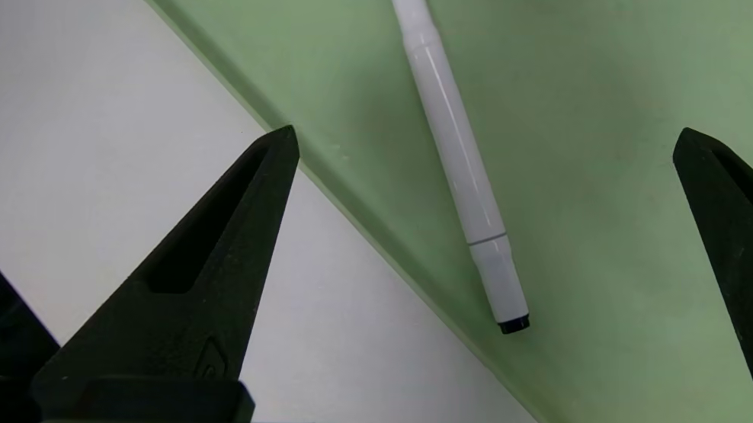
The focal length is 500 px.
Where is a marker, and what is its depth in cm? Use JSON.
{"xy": [456, 149], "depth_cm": 19.5}
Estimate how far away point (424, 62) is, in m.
0.199
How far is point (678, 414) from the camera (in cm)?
19.3
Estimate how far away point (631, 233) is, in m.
0.199
